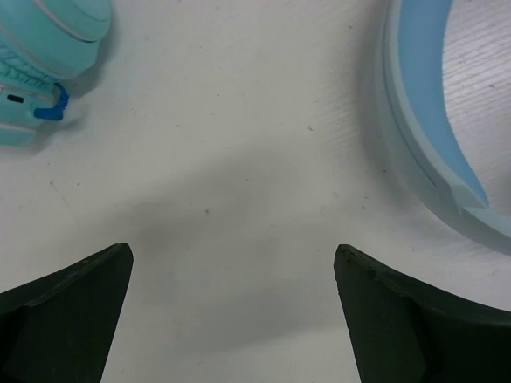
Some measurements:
If you convert top-origin pixel y to y-up coordinates using y' = height - y, which has the larger y', the headphones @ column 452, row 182 or the blue ear cup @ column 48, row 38?
Options: the blue ear cup | the headphones
Answer:
the blue ear cup
Looking through the wrist camera, on which side of the gripper would you not find the blue ear cup: right or left?
Options: right | left
Answer:
right
If a scanner read the photo column by column starting from the left, which would it reach first: the headphones or the blue ear cup?
Options: the blue ear cup | the headphones
Answer:
the blue ear cup
Left or right: which direction should I push the headphones to widen its gap from the photo's centre line?
Options: right | left
Answer:
right
Taking the top-left corner as the origin, which would have the maximum y pixel coordinate, the blue ear cup or the headphones?
Options: the blue ear cup | the headphones
Answer:
the headphones
